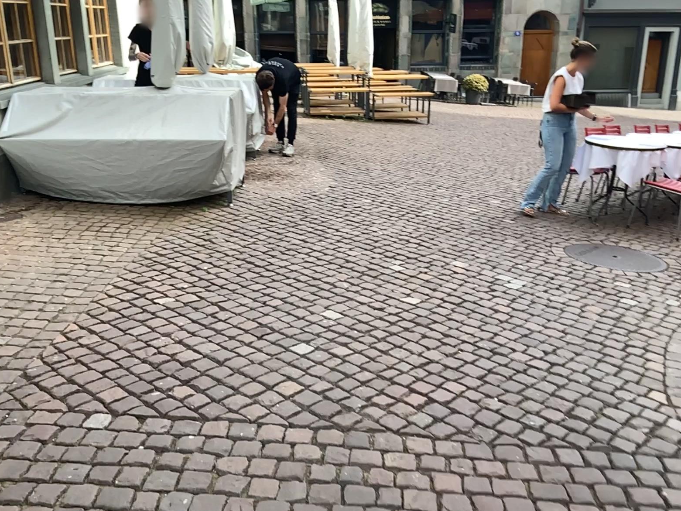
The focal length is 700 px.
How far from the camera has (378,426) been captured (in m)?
2.70

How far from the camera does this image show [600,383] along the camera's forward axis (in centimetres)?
323

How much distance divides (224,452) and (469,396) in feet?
3.61

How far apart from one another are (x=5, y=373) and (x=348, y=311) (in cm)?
174

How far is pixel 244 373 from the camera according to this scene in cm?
307

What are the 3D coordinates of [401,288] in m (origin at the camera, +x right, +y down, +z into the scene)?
(0.37, 0.20, 4.30)

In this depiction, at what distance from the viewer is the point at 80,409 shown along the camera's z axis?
270cm

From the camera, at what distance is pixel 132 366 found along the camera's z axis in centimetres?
307

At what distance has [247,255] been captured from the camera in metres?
4.74

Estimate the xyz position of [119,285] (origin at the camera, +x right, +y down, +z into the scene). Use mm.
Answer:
(-1287, 174, 4060)

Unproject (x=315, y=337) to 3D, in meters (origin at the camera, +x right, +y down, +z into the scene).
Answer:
(-0.12, 0.41, 3.49)

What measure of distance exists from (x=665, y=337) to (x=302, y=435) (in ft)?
7.68

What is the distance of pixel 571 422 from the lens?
112 inches

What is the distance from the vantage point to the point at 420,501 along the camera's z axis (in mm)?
2247

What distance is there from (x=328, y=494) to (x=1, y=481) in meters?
1.06

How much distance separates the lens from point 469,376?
317 cm
